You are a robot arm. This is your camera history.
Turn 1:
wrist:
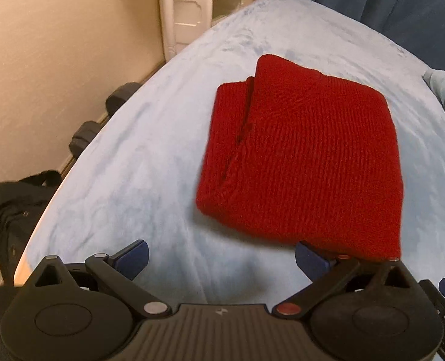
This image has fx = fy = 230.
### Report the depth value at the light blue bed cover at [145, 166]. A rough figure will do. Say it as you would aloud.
twenty-eight centimetres

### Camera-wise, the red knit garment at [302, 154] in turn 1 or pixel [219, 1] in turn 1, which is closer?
the red knit garment at [302, 154] in turn 1

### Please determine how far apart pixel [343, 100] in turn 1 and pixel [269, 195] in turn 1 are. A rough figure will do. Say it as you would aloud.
eighteen centimetres

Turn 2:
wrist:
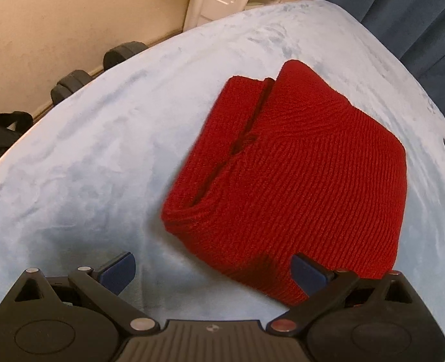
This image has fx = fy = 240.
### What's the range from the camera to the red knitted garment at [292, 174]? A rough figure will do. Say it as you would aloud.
twenty-one centimetres

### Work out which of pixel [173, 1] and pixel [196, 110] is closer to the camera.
pixel [196, 110]

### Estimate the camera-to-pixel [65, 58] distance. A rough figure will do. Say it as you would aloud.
fifty-eight centimetres

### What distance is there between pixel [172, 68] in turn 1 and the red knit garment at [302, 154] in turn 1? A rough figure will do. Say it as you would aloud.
thirty-two centimetres

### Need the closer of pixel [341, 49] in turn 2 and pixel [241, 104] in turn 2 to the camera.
pixel [241, 104] in turn 2

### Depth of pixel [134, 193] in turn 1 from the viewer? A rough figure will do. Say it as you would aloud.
twenty-six centimetres

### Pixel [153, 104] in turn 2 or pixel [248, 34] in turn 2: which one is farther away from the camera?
pixel [248, 34] in turn 2

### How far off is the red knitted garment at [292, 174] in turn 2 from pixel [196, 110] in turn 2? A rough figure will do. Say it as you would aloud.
fifteen centimetres

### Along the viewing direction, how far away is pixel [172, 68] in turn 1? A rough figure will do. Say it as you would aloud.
forty centimetres

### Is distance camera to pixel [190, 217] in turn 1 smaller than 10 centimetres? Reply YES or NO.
NO

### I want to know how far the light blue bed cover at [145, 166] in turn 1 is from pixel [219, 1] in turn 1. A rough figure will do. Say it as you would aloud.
one hundred three centimetres

